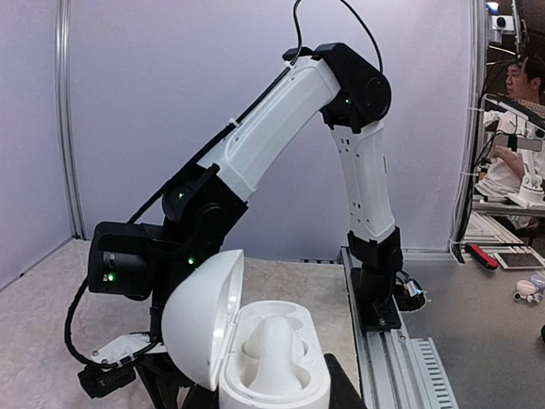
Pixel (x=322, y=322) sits 52.8 centimetres from the camera.
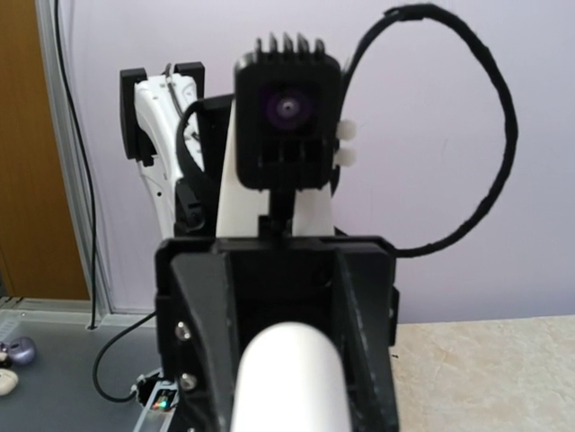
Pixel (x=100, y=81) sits 69.7 centimetres from the camera.
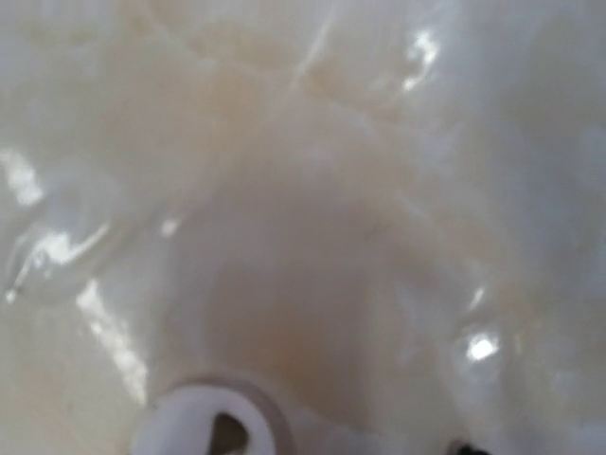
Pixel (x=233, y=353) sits 9.1 centimetres from the camera.
